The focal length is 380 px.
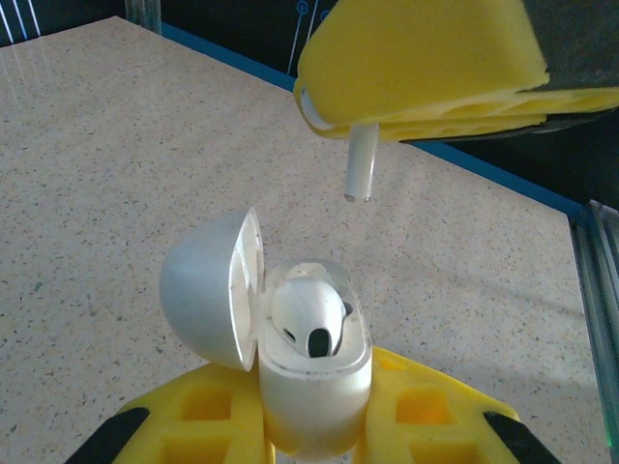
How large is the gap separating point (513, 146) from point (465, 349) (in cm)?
34.0

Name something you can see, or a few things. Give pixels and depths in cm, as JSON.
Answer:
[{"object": "charging case", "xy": [314, 391], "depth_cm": 5.8}]

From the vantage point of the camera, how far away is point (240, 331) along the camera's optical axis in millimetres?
60

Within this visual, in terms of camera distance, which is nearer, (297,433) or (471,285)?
(297,433)

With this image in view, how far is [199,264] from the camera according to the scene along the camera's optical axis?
0.202 ft

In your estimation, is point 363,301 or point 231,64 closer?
point 363,301

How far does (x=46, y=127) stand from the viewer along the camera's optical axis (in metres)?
0.365

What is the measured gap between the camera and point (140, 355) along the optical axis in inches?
9.56

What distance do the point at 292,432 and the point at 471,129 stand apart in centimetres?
7.7

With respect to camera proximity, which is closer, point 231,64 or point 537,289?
point 537,289

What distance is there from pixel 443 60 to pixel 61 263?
0.299 m

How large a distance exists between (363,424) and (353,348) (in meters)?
0.014

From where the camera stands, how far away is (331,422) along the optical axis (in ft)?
0.198

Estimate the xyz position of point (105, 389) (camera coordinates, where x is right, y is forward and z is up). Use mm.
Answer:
(-123, 225, -95)

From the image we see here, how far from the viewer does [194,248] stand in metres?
0.065

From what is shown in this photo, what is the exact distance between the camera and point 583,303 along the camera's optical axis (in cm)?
39.8

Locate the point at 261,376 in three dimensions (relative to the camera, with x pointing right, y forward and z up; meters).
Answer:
(-0.008, 0.063, -0.024)

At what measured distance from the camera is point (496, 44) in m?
0.054
